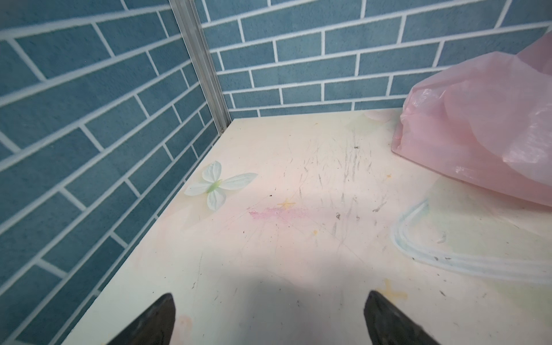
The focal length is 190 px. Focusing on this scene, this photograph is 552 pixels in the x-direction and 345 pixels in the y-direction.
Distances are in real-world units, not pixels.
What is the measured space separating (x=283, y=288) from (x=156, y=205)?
11.07 inches

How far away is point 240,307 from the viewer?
182 mm

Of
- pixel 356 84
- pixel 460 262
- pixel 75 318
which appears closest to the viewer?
pixel 460 262

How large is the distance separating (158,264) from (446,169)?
0.367 metres

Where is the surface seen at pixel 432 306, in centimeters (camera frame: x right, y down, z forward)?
(13.2, 8.8, 15.4)

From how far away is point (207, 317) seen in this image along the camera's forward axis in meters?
0.181

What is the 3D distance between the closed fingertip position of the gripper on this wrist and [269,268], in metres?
0.112

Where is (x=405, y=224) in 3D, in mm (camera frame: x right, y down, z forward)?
(146, 36, 206)

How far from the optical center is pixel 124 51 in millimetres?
283

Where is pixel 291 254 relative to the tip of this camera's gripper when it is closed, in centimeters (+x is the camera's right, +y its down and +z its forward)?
(2.5, 1.6, 11.4)

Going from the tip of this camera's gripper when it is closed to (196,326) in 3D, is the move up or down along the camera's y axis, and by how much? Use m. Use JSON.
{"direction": "down", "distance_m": 0.067}

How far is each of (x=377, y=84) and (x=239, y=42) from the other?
0.291m

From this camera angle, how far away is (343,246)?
0.664 feet

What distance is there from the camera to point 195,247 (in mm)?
240

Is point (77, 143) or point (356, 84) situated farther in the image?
point (356, 84)

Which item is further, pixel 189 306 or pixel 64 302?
pixel 64 302

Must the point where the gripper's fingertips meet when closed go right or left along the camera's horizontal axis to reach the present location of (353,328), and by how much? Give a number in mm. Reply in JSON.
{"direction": "right", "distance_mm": 69}

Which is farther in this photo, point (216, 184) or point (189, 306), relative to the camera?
point (216, 184)

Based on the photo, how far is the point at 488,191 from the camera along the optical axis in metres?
0.216

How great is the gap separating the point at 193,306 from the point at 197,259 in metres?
0.049

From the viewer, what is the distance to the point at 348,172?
0.915ft

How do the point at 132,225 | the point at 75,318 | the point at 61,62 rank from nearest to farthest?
1. the point at 61,62
2. the point at 75,318
3. the point at 132,225

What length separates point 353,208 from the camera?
0.769 feet

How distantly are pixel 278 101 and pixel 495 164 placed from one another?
0.376 m

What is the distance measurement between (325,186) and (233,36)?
1.141 ft

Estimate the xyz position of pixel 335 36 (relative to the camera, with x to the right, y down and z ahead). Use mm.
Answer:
(121, -257, 350)

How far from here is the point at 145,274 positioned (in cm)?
22.7
